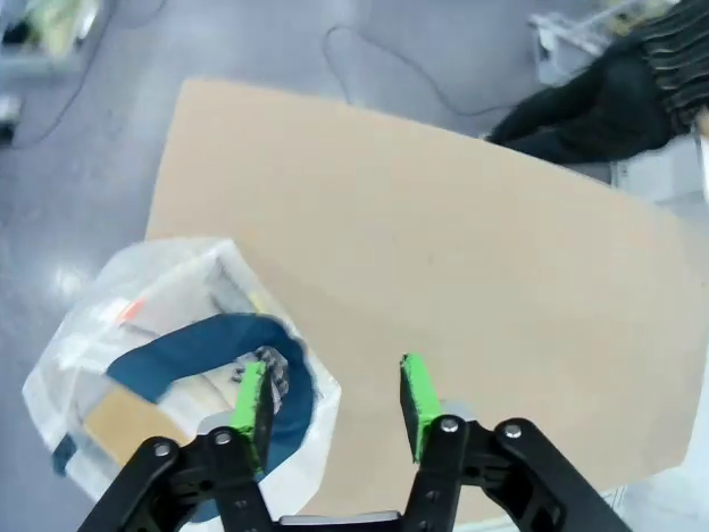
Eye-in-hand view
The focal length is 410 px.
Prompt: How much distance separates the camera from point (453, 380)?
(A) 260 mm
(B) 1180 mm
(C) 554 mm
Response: (C)

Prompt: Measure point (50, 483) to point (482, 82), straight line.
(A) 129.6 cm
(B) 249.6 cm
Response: (B)

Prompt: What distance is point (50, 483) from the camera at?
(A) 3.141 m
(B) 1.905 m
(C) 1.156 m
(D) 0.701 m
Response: (C)

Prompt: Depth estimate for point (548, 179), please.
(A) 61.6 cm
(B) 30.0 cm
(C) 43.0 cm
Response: (A)

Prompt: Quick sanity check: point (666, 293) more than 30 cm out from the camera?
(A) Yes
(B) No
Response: (A)

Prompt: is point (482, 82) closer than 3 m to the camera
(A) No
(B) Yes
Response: (B)

